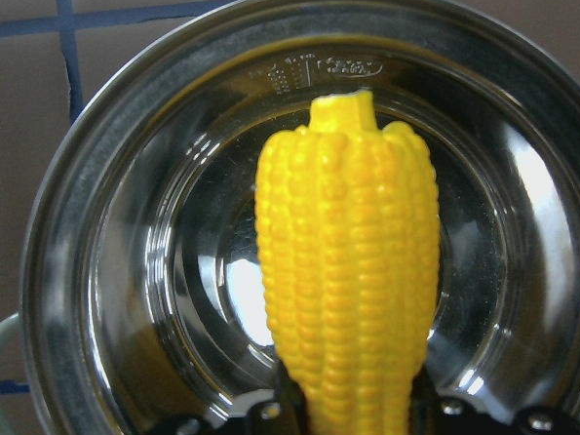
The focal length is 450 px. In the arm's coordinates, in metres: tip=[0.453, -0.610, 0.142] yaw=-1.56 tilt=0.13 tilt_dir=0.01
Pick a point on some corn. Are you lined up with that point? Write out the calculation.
Corn: pixel (347, 223)
Spot straight below the gripper: (347, 371)
Error right in the image ≈ -0.001 m
Error up in the image ≈ 0.052 m
Image right, in the arm's axes = (cos(yaw), sin(yaw)) = (cos(-1.56), sin(-1.56)) = (0.011, -1.000)
Image up, in the arm's axes = (-sin(yaw), cos(yaw)) = (1.000, 0.011)
Move = error right * image right + error up * image up = -0.001 * (0.011, -1.000) + 0.052 * (1.000, 0.011) = (0.052, 0.002) m
Goal = tip + move = (0.453, -0.610) + (0.052, 0.002) = (0.505, -0.608) m
Distance to move = sqrt(0.052^2 + 0.002^2) = 0.052 m
Lined up (within 0.02 m)? 0.052 >= 0.02, so no
